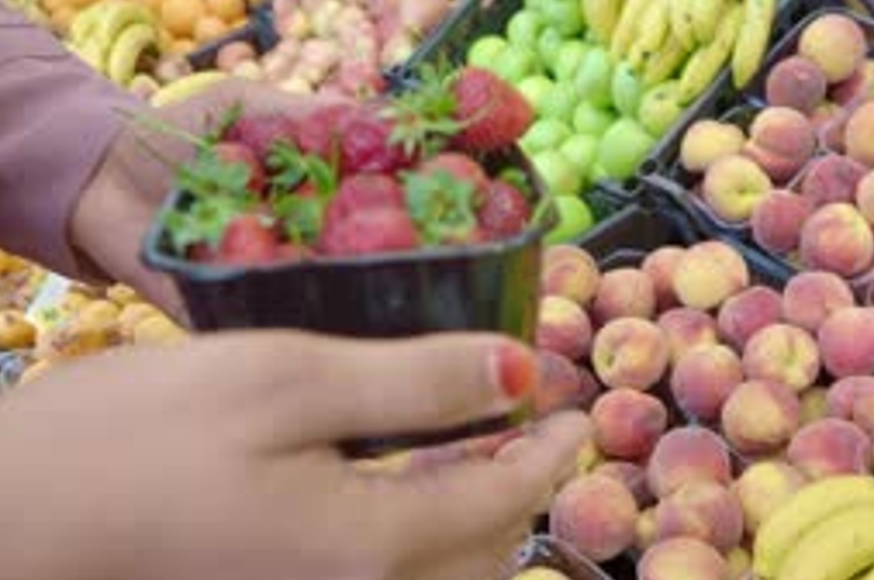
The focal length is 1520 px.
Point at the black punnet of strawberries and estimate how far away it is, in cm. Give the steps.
Position in the image: (357, 177)
Endpoints: (164, 215), (526, 129)
Size in the image = √((526 − 164)² + (215 − 129)²) = 372 px
Real size ≈ 13.9 cm
Distance = focal length × real size / size in the image = 1520 × 13.9 / 372 = 56.8 cm
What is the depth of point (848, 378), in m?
0.943
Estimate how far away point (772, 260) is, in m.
1.076
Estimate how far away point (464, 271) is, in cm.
54.3
